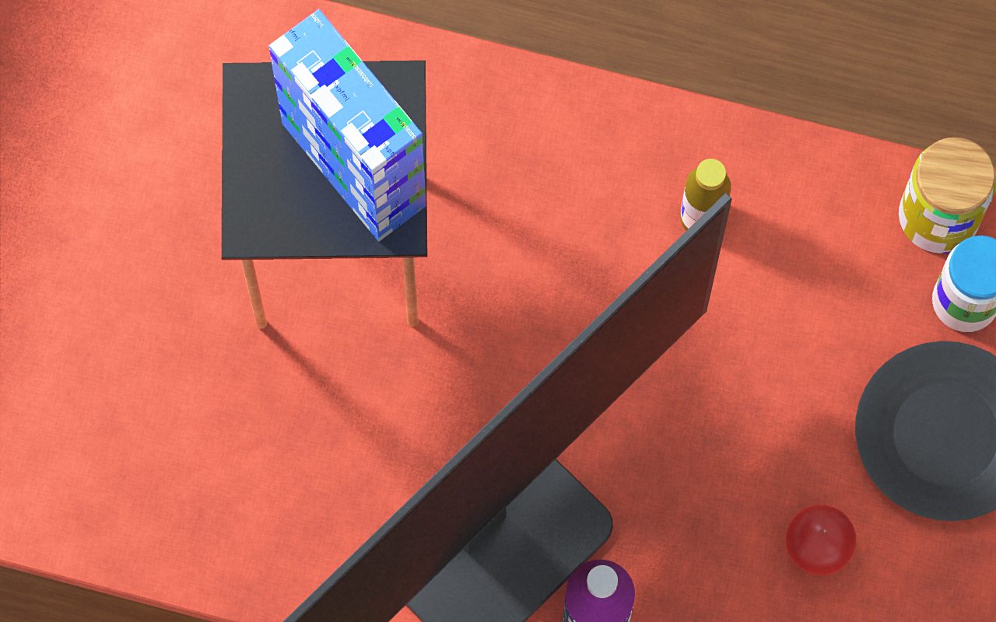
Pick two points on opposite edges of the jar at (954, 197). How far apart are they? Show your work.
Real size ≈ 8.5 cm
Opposite edges: (909, 178), (985, 211)
Size in pixels = √((985 − 909)² + (211 − 178)²) = 83 px
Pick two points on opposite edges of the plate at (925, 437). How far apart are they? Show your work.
Real size ≈ 18.7 cm
Opposite edges: (925, 343), (925, 517)
Size in pixels = 517 − 343 = 174 px
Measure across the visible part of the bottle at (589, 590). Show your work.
Real size ≈ 6.8 cm
Opposite edges: (566, 590), (634, 590)
Size in pixels = 634 − 566 = 68 px
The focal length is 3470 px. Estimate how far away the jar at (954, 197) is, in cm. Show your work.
Distance = focal length × real size ÷ size in pixels = 3470 × 8.5 ÷ 83 = 355.4 cm
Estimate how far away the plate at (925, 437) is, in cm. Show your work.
Distance = focal length × real size ÷ size in pixels = 3470 × 18.7 ÷ 174 = 372.9 cm
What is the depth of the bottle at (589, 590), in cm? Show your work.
Distance = focal length × real size ÷ size in pixels = 3470 × 6.8 ÷ 68 = 347.0 cm
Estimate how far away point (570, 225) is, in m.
3.719
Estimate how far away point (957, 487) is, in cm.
363.6
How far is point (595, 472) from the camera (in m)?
3.645
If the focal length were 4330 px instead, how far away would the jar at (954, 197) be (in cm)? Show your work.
Distance = focal length × real size ÷ size in pixels = 4330 × 8.5 ÷ 83 = 443.4 cm
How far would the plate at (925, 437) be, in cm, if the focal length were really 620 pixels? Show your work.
Distance = focal length × real size ÷ size in pixels = 620 × 18.7 ÷ 174 = 66.6 cm
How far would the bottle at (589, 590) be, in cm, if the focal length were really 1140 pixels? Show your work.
Distance = focal length × real size ÷ size in pixels = 1140 × 6.8 ÷ 68 = 114.0 cm
